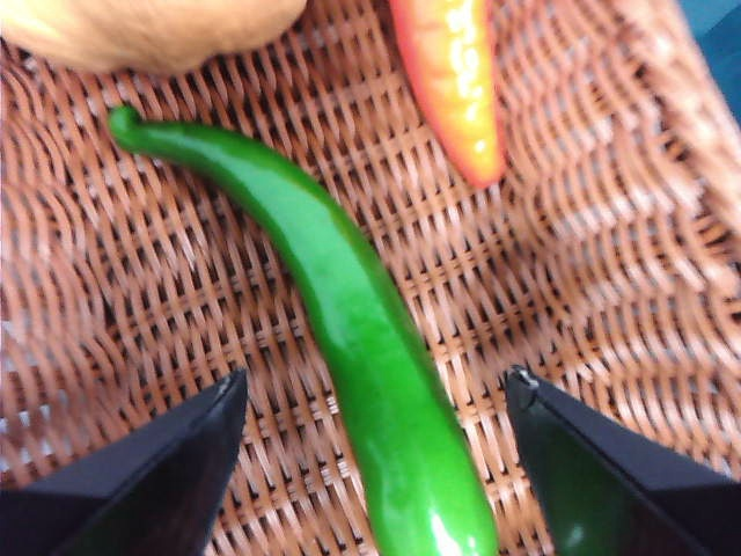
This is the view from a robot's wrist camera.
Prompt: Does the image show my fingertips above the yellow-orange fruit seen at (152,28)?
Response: No.

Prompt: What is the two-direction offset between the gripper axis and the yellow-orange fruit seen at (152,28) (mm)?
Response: You'd move 60 mm left and 85 mm up.

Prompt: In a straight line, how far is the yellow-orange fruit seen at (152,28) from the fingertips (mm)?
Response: I estimate 112 mm.

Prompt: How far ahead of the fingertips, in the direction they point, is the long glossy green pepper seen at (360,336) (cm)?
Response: 0.9 cm forward.

